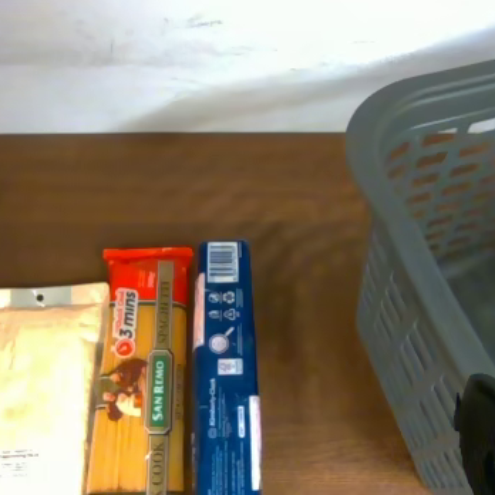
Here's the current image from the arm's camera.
Knock the pale pouch @ 34,389 into the red-orange pasta packet @ 150,389: which way does the red-orange pasta packet @ 150,389 go on camera, left or right? -> Right.
Pushing the red-orange pasta packet @ 150,389 leftward: does that bring it nearer the image centre? -> No.
Which side of the pale pouch @ 34,389 would you tap to send it toward the middle of the picture, right or left? -> Left.
